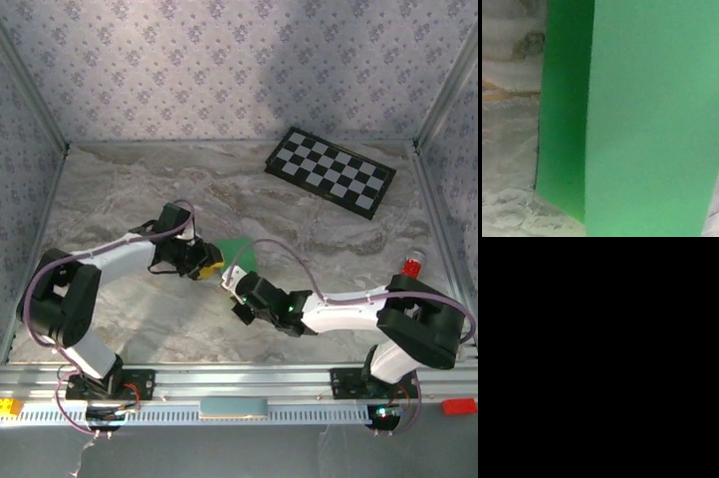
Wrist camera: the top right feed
Prompt: Depth to the point at (513, 219), please. Use a full sentence.
Response: The point at (513, 219) sits 127 millimeters from the camera.

Prompt: Depth to the point at (482, 129), please. Use a full sentence.
Response: The depth of the point at (482, 129) is 108 millimeters.

Prompt: Next, the distance between the point at (549, 47) and the point at (482, 129). Use a full sentence.
Response: distance from the point at (549, 47) to the point at (482, 129) is roughly 29 millimeters

Prompt: What's the depth of the point at (549, 47) in this frame? Use a full sentence.
Response: From the lens, the point at (549, 47) is about 110 millimeters away.

Prompt: how far away is the point at (516, 210) from the camera in this shot
Use a full sentence.
Response: In this image, the depth of the point at (516, 210) is roughly 126 millimeters.

Prompt: What is the direct line distance between the point at (703, 51) and the point at (533, 175)? Use a full sentence.
Response: The point at (703, 51) and the point at (533, 175) sit about 70 millimeters from each other.

Prompt: what depth is the point at (533, 175) at
Use a full sentence.
Response: The distance between the lens and the point at (533, 175) is 125 millimeters.

Prompt: Check: the point at (703, 51) nearer than 200 millimeters to camera? (yes/no)
Response: Yes.

